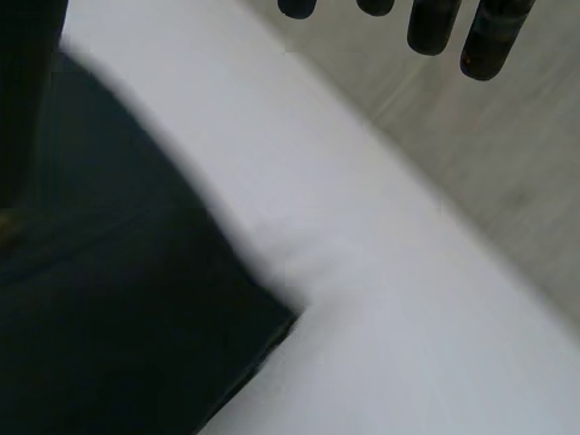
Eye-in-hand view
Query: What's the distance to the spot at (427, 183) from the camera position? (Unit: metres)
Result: 0.641 metres
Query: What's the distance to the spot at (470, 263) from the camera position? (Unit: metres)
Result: 0.563 metres
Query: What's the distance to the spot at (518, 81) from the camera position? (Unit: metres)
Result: 0.557 metres
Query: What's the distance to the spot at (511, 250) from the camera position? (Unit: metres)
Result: 0.599 metres
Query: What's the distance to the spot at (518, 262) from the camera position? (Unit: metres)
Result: 0.596 metres
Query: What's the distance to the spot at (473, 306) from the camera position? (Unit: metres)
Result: 0.511 metres
